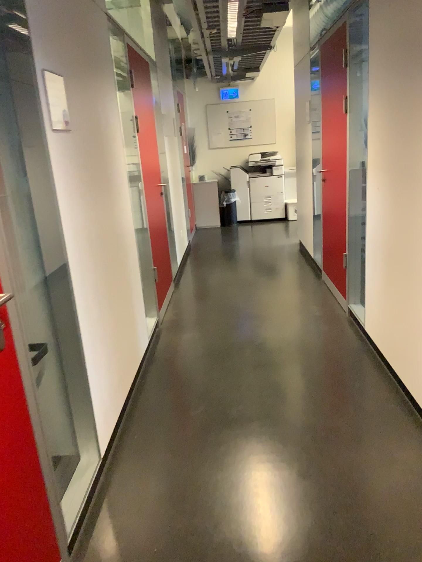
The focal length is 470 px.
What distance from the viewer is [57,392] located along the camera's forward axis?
2.10 metres

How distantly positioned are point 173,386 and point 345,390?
39.5 inches

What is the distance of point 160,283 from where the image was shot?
3936 mm

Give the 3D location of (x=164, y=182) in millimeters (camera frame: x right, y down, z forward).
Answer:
(-428, -877, 4422)

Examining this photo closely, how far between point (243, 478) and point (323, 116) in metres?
3.12

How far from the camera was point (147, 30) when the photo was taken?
4.18 meters

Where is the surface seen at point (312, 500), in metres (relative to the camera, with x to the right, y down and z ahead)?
(0.41, 0.90, 1.86)

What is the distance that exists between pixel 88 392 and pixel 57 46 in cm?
141

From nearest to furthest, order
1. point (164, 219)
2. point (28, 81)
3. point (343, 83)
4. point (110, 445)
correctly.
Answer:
point (28, 81), point (110, 445), point (343, 83), point (164, 219)

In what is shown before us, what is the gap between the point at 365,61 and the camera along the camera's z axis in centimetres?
284

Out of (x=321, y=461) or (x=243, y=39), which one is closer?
(x=321, y=461)

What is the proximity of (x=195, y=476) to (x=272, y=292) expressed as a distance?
8.26 feet

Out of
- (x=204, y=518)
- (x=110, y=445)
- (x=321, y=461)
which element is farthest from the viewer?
(x=110, y=445)

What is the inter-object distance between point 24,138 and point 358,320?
2640 mm

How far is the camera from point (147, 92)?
404cm

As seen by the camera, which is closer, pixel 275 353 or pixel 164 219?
pixel 275 353

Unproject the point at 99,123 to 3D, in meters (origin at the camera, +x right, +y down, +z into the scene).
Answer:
(-0.57, -0.79, 2.41)

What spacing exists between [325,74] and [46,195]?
291 centimetres

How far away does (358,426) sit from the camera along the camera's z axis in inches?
90.5

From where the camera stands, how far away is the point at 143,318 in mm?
3240

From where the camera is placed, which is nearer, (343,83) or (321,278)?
(343,83)

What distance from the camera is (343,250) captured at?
365cm

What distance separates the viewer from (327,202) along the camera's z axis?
13.3 feet
